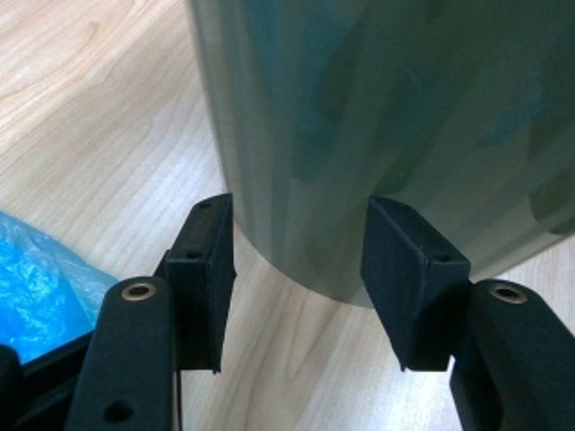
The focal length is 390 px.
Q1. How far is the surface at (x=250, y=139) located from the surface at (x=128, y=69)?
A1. 17.7 centimeters.

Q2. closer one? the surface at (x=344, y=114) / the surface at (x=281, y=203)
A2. The surface at (x=344, y=114).

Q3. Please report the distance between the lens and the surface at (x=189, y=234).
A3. 8.4 centimeters.

